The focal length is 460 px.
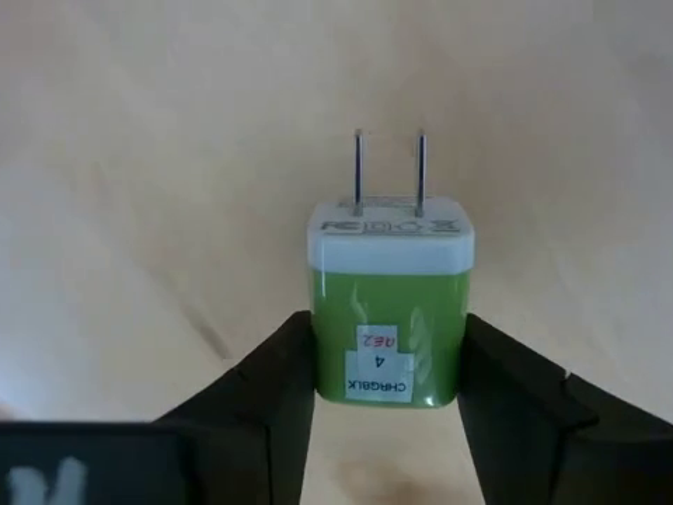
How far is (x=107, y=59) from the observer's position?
0.392 feet

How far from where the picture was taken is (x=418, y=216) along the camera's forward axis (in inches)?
3.58

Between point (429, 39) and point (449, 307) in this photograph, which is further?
point (429, 39)

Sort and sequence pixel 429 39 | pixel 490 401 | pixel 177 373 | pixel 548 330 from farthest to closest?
pixel 177 373, pixel 548 330, pixel 429 39, pixel 490 401

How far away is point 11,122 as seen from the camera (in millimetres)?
129

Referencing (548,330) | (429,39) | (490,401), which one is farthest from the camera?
(548,330)

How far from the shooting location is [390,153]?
118 millimetres

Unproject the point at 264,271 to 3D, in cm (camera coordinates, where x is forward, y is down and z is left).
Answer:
(13.4, 0.6, 2.1)

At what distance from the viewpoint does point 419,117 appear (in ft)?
0.376

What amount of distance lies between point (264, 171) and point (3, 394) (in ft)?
0.445

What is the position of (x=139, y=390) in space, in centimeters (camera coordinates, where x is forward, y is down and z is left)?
(15.6, 4.8, 6.9)

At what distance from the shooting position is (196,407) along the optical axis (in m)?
0.062

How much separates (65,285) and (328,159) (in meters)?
0.097

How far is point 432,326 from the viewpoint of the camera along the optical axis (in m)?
0.088

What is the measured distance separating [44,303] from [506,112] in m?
0.153

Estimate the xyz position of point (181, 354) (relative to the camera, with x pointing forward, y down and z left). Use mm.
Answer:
(148, 34, 51)

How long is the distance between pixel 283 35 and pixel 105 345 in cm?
11.4

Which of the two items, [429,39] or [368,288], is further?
[429,39]

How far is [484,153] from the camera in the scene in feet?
0.379

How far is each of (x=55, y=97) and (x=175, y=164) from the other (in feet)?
0.125

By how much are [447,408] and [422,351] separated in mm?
63

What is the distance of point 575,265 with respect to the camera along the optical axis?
0.122 meters

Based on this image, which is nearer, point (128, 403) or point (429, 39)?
point (429, 39)
